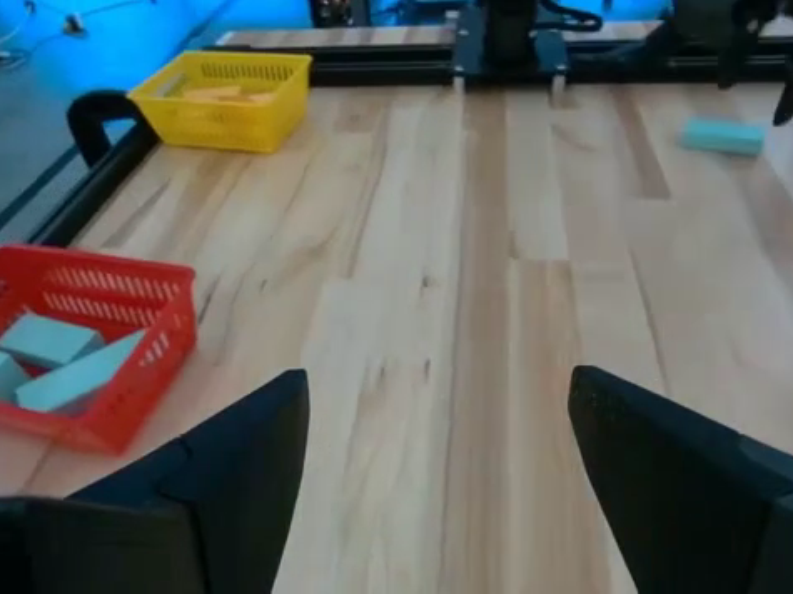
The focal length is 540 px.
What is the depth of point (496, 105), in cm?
56.8
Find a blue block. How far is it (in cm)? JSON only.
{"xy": [720, 135], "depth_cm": 47.2}
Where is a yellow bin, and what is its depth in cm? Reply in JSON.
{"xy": [247, 125], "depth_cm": 51.2}
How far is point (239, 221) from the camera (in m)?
0.457
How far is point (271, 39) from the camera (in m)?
0.754
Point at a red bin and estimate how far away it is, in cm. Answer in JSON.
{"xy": [114, 294], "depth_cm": 35.5}
